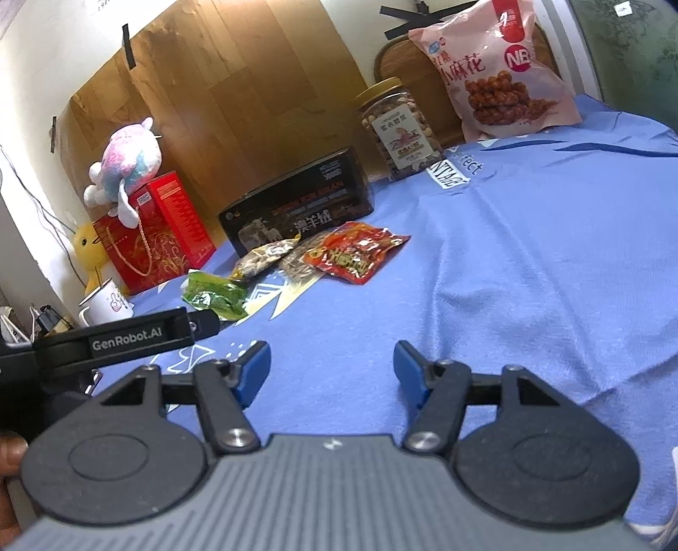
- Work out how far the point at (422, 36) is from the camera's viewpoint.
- 0.410 m
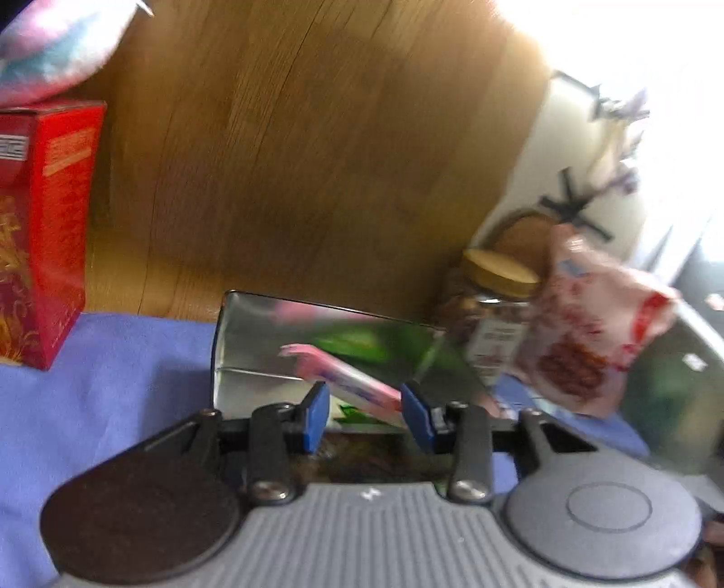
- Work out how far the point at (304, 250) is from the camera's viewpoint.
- 0.340 m
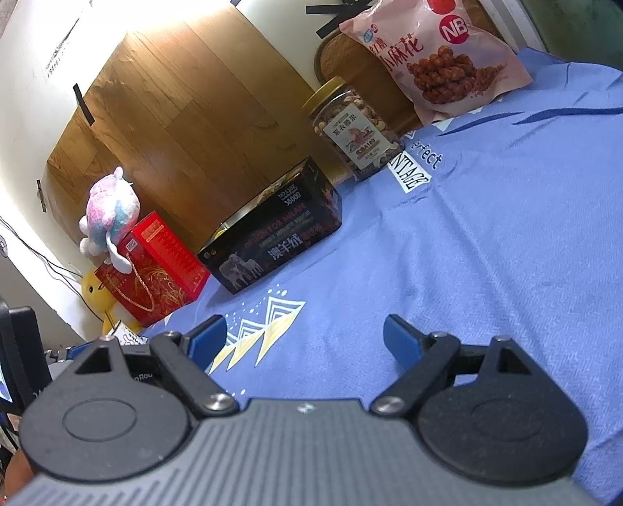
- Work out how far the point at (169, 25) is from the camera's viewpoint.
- 0.388 m
